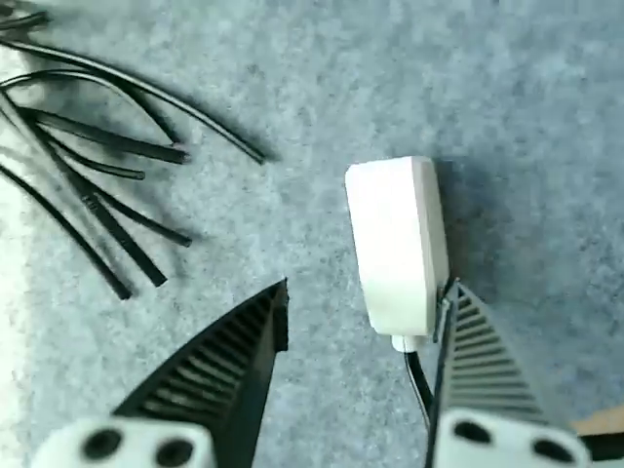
* **the white plug at (393, 194)_width (mm):** 27
* **the white plug at (393, 194) depth value (mm):** 123
